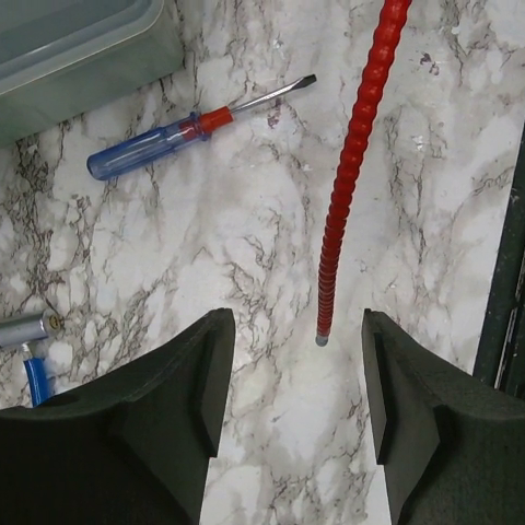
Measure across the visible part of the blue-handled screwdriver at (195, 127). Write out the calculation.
Real span ≈ 19.2 cm
Edge pixels: (90, 171), (315, 78)
Span in the image = √((315 − 90)² + (171 − 78)²) = 243 px
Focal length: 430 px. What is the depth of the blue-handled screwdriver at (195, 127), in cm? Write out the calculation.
Distance = focal length × real span ÷ span in the image = 430 × 19.2 ÷ 243 = 34.0 cm
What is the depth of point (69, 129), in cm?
34.6
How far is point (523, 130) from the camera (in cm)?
36.1
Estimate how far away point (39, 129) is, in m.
0.338
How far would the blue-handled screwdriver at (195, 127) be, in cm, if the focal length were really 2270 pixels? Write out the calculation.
Distance = focal length × real span ÷ span in the image = 2270 × 19.2 ÷ 243 = 179.4 cm
